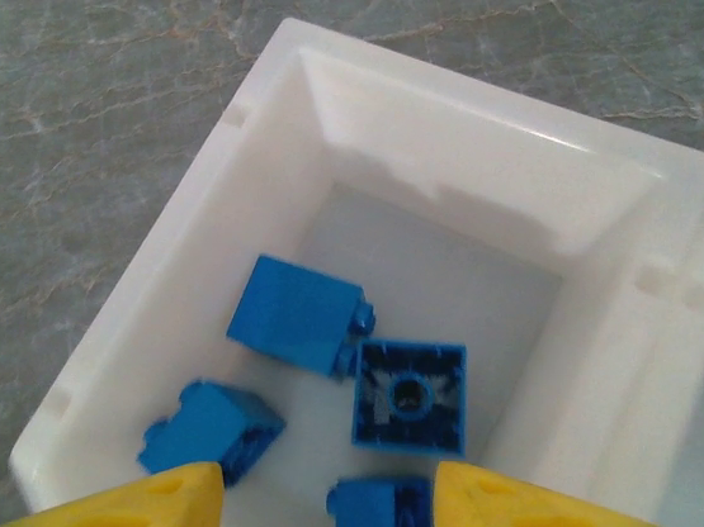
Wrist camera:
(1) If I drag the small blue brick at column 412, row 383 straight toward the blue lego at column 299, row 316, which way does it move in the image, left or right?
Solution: left
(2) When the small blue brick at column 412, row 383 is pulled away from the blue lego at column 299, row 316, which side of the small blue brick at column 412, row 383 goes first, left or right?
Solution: right
